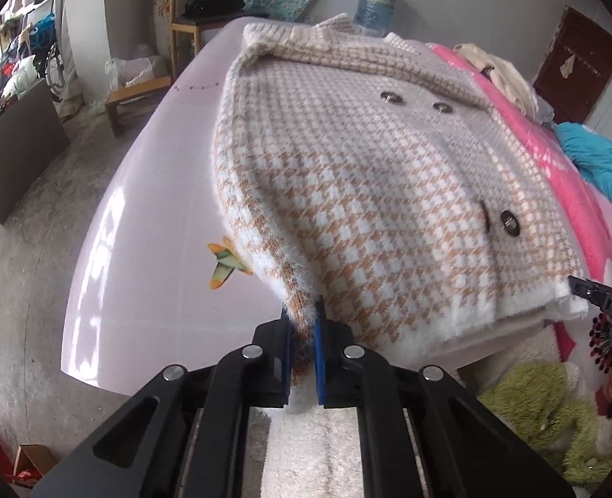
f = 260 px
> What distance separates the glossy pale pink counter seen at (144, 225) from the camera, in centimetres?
About 14.7 cm from the camera.
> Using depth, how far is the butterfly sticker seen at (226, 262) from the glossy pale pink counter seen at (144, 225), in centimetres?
Approximately 6.7 cm.
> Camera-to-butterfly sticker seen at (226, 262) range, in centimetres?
About 14.4 cm.
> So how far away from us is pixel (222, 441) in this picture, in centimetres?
About 4.2 cm from the camera.
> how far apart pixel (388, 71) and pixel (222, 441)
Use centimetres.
41.7 cm
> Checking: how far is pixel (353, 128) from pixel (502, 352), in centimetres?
23.7 cm or so.
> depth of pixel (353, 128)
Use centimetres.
Approximately 20.6 cm.
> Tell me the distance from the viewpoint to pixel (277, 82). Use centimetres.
Pixel (277, 82) sits about 23.3 cm away.
